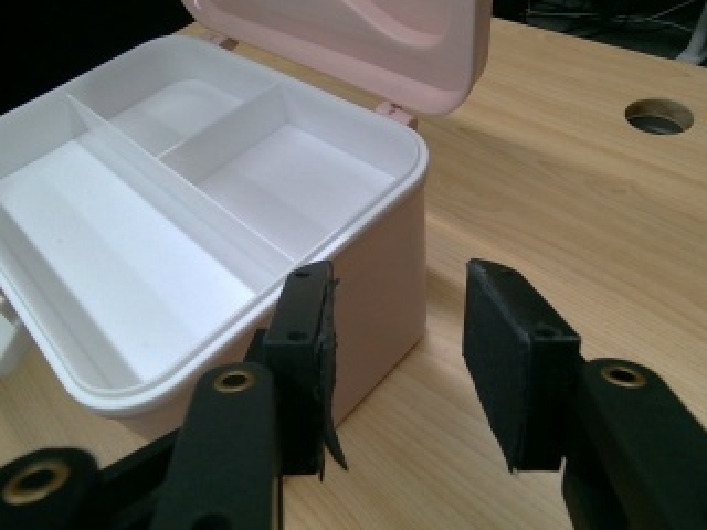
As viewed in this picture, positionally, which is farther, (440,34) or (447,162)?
(447,162)

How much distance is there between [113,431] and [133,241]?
0.128 metres

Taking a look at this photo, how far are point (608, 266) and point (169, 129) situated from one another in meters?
0.281

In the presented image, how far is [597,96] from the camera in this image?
0.410 m

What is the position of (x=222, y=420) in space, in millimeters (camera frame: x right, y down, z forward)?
(-17, 20, 61)

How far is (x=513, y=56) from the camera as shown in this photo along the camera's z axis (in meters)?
0.468

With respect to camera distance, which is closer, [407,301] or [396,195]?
[396,195]

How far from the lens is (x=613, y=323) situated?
27.6cm

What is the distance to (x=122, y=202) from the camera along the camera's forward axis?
0.244 m

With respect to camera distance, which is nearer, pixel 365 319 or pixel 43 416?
pixel 365 319

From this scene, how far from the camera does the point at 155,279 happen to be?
207mm

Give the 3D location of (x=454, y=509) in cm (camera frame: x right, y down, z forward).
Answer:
(4.8, 11.7, 22.9)

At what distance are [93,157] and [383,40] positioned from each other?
176 mm

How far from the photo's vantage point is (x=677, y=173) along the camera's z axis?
34.1 cm

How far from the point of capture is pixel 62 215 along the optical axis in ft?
0.800

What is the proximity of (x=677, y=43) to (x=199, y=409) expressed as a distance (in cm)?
192.8

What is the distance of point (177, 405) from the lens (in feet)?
0.497
